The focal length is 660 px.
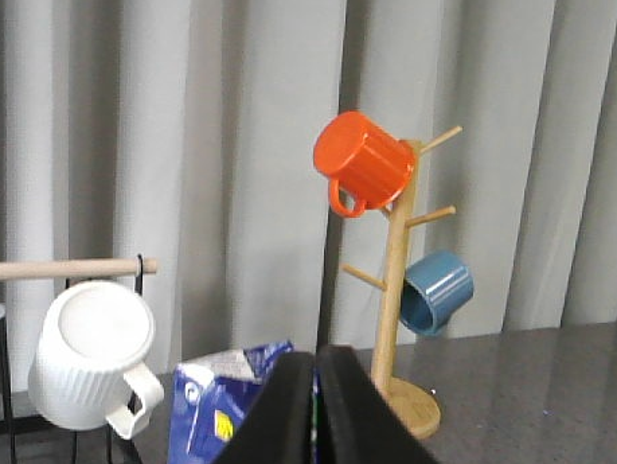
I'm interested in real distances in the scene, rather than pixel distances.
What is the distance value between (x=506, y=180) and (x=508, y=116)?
8.5 centimetres

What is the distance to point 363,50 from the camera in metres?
0.75

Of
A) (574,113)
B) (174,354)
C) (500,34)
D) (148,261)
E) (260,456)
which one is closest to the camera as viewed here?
(260,456)

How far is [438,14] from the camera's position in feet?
2.46

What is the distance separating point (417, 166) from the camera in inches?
24.87

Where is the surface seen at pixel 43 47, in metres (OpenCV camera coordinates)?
(-0.230, -0.160, 0.583)

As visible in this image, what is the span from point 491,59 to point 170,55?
410 millimetres

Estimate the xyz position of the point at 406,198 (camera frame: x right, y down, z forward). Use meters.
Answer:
(0.095, -0.032, 0.632)

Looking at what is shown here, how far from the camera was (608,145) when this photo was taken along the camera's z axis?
97.7cm

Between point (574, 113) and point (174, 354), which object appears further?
point (574, 113)

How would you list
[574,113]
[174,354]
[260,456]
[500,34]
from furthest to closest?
[574,113]
[500,34]
[174,354]
[260,456]

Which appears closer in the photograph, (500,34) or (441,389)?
(441,389)

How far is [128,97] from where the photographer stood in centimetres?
64.3

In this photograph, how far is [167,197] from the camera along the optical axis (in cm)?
66.7

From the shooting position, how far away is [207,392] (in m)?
0.28

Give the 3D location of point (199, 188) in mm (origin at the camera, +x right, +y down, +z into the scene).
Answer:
(-116, -46, 705)

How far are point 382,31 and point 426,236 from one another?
0.26 m

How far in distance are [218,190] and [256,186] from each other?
4.4 centimetres

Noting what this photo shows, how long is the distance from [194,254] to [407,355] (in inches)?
11.99

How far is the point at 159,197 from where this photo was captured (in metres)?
0.67

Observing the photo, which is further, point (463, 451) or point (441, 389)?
point (441, 389)

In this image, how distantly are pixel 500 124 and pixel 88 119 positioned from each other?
1.650 ft

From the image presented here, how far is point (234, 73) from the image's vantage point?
69.9 cm
